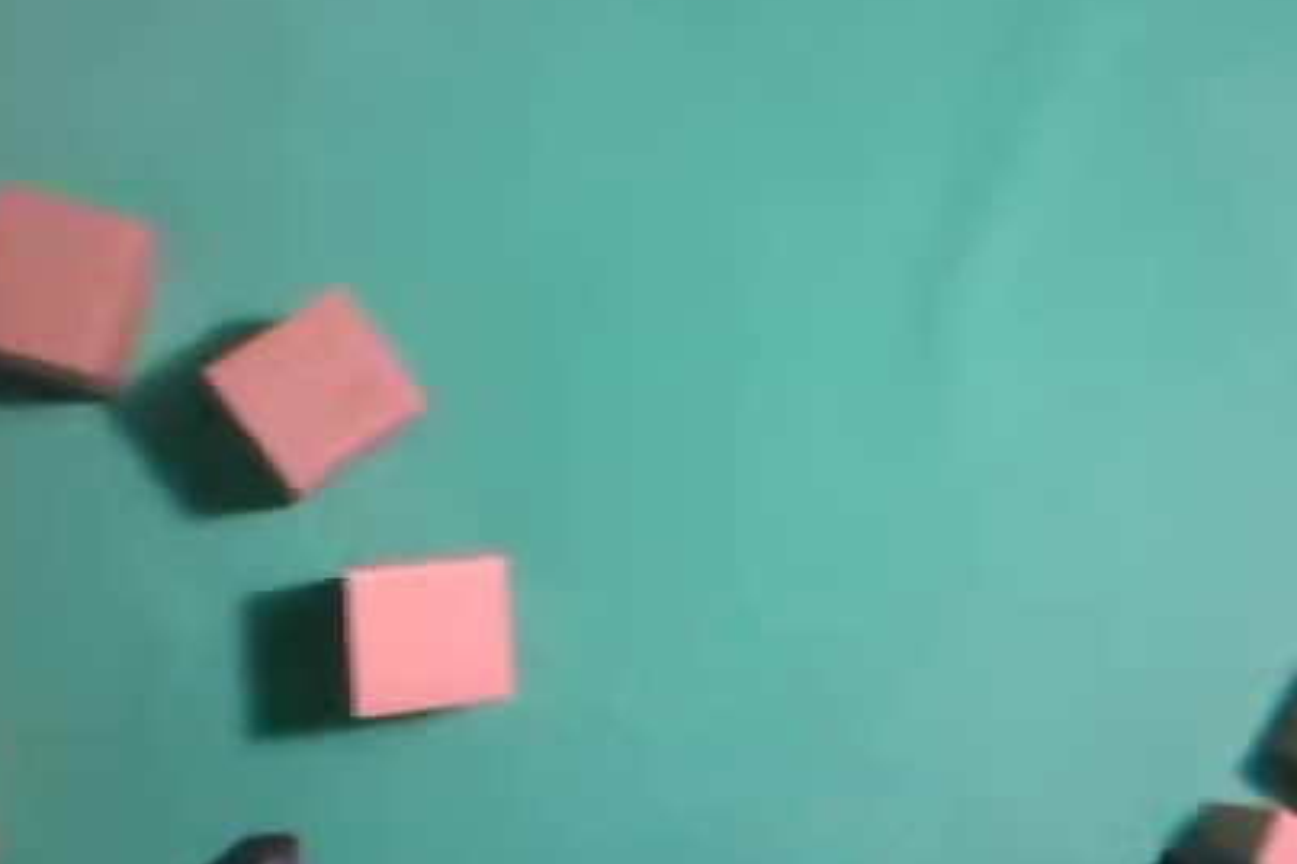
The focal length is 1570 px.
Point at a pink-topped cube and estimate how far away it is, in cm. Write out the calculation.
Position in the image: (46, 300)
Endpoints: (24, 372), (80, 204)
Size in the image = sqrt((80 - 24)^2 + (372 - 204)^2) = 177 px
True size: about 3.3 cm
Depth = focal length * true size / size in the image = 1570 * 3.3 / 177 = 29.3 cm
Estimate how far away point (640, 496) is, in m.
0.354
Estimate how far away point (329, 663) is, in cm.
33.0
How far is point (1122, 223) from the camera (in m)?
0.396
